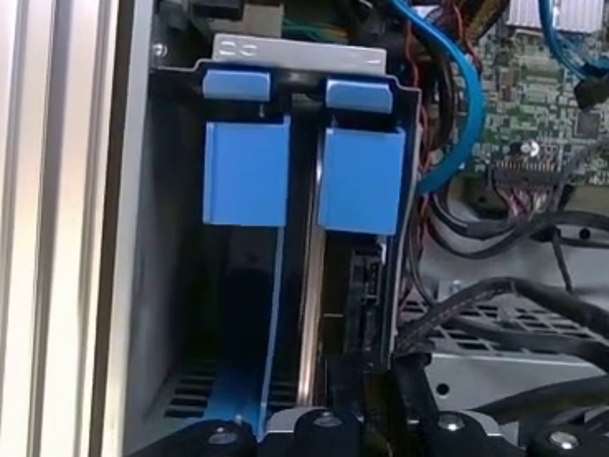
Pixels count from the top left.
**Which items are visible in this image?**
Blue plastic parts, a metal bay, cables, a green circuit board, a metal casing and gripper parts.

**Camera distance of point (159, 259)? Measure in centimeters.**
approx. 19.3 centimetres

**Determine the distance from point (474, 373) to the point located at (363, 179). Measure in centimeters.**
approx. 10.3 centimetres

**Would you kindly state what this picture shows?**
The picture shows the interior of an electronic device, apparently a computer, with a bay containing blue plastic parts, several cables and a green circuit board.

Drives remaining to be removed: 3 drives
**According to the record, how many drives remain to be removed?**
There are 3 drives remaining to be removed.

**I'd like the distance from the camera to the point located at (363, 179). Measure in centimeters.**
approx. 16.6 centimetres

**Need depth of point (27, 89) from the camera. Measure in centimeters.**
approx. 30.4 centimetres

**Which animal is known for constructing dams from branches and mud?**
The beaver is known for constructing dams from branches and mud.

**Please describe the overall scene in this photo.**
The photo shows the inside of what appears to be an open computer case, with a dark metal bay holding blue plastic parts near the centre. Cables and a green circuit board are visible on the right, and a ridged, light-coloured metal surface runs along the left. Dark gripper parts with screws appear along the bottom edge.

